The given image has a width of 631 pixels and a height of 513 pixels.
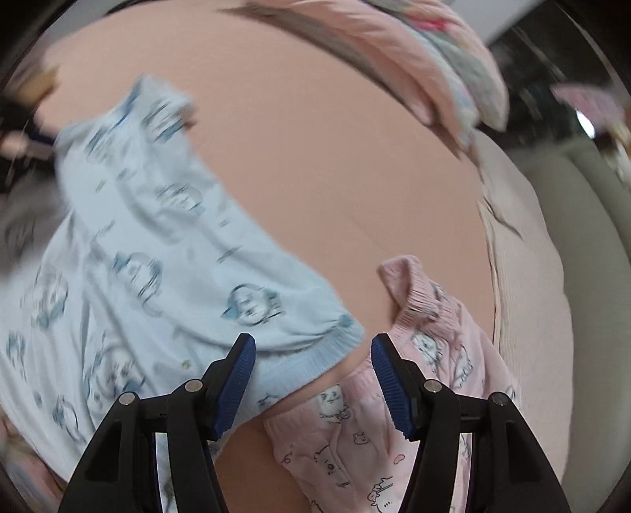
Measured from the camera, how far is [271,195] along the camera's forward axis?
0.258 m

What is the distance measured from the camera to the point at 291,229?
0.250m

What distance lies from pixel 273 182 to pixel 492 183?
2.063 feet

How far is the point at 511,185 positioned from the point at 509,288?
43.2 centimetres

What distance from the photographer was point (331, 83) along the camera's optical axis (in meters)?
0.436

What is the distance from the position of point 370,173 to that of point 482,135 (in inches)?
30.83

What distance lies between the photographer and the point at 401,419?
0.233ft

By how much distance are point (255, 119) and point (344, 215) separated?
198mm

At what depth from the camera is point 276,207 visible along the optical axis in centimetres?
25.4

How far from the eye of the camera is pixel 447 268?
1.085ft

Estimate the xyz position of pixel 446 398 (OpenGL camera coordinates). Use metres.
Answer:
(0.046, -0.044, -0.067)

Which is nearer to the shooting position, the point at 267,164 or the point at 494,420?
the point at 494,420

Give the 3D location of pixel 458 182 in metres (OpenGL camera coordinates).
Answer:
(0.332, 0.206, -0.465)

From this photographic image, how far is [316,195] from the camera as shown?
284 mm

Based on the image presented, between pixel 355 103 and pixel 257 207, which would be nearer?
pixel 257 207

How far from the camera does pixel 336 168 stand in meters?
0.317

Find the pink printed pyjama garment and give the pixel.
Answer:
(450, 355)

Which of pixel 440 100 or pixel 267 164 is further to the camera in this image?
pixel 440 100
